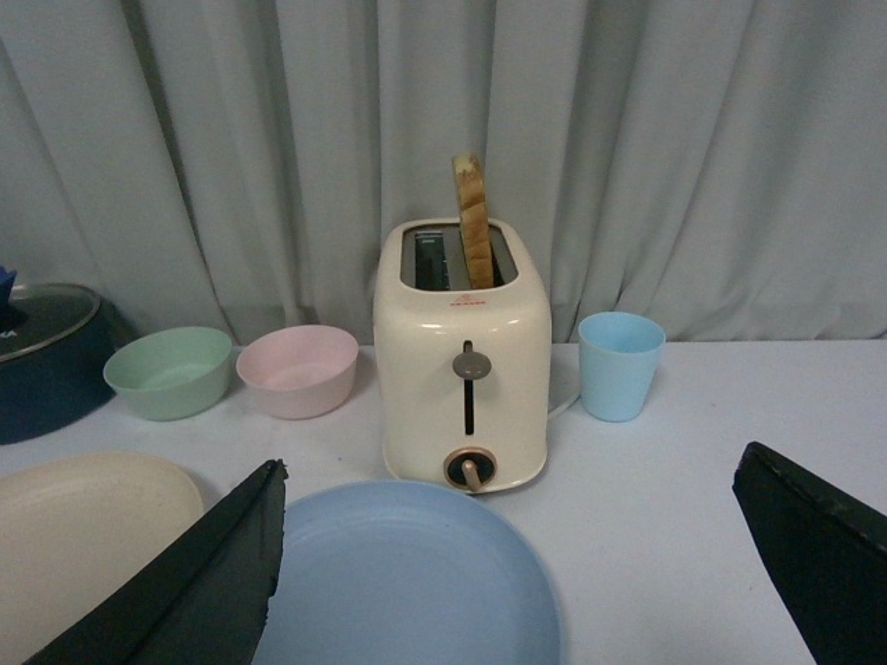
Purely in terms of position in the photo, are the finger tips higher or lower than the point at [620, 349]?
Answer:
Lower.
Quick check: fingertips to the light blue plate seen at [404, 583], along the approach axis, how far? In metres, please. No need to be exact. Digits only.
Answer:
0.16
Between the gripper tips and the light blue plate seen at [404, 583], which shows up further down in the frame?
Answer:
The light blue plate seen at [404, 583].
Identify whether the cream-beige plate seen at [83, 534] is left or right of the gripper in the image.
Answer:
left
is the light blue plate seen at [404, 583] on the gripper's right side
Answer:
No.
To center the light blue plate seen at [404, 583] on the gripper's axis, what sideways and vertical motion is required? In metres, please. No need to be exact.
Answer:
0.04 left, then 0.25 down
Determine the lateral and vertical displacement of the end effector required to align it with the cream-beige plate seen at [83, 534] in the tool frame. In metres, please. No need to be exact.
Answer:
0.28 left, then 0.26 down
